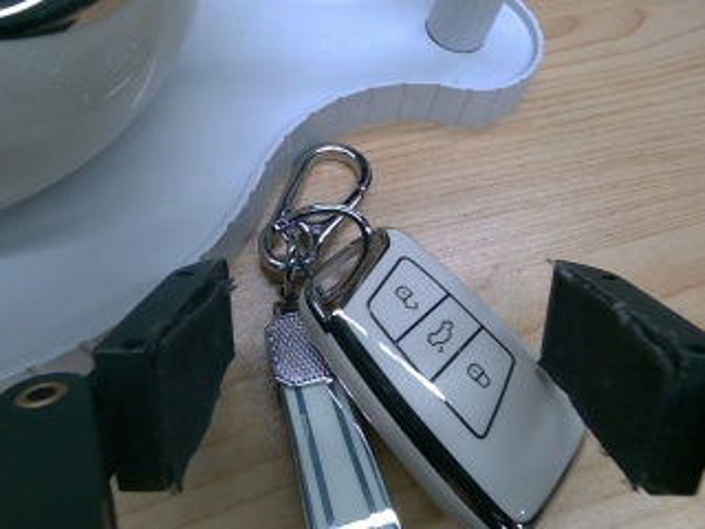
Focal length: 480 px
**Question:** Nearer to camera: pixel column 42, row 307, or pixel column 239, row 303? Use a full sentence.
**Answer:** Comparing pixel column 42, row 307 with pixel column 239, row 303, the nearer to the camera is pixel column 42, row 307.

**Question:** In this picture, how far from the camera is pixel column 69, row 263? Report lengths in cm. Use a full sentence.
**Answer:** The camera sees pixel column 69, row 263 at a depth of 10.6 centimeters.

**Question:** Estimate the camera's range to pixel column 76, row 296. Report lengths in cm. Use a full sentence.
**Answer:** From the viewpoint of this photo, pixel column 76, row 296 is 10.3 centimeters away.

**Question:** does pixel column 205, row 450 exceed 20 centimeters in distance from the camera
True or false?
**Answer:** False.

**Question:** Determine whether pixel column 470, row 402 is positioned farther from the camera than pixel column 536, row 243. True or false?
**Answer:** False.

**Question:** For the log: distance between pixel column 239, row 303 and pixel column 205, row 450? Report lengths in cm. Use a full sentence.
**Answer:** A string stretched from pixel column 239, row 303 to pixel column 205, row 450 would measure 3.5 centimeters.

**Question:** Distance of pixel column 536, row 243 relative to pixel column 470, row 402? Report lengths in cm. Use a full sentence.
**Answer:** Pixel column 470, row 402 and pixel column 536, row 243 are 6.5 centimeters apart.

